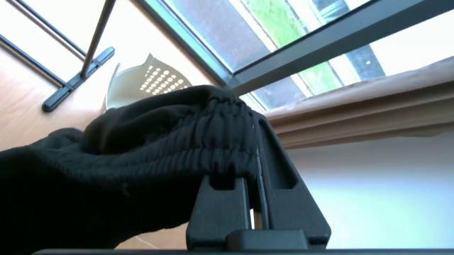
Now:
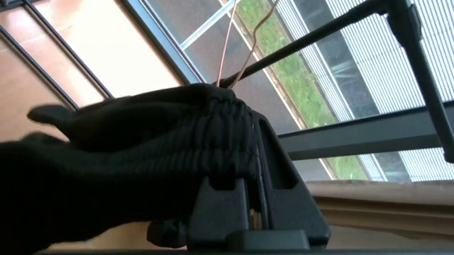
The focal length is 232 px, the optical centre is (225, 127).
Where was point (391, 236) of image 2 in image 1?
[404, 140]
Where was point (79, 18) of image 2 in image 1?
out of view
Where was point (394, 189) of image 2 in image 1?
[406, 77]
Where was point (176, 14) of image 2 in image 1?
out of view
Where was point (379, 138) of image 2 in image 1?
[385, 14]
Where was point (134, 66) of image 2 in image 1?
out of view
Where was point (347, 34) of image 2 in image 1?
out of view
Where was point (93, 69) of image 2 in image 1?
out of view
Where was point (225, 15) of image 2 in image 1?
out of view
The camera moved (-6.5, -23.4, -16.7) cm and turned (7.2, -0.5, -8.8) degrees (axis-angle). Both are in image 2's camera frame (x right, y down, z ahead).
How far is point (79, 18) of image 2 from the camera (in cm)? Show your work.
Match in image 1: out of view, so can't triangulate
Estimated depth ≈ 108.7 cm
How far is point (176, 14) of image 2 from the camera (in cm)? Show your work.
Match in image 1: out of view, so can't triangulate
Estimated depth ≈ 126.7 cm
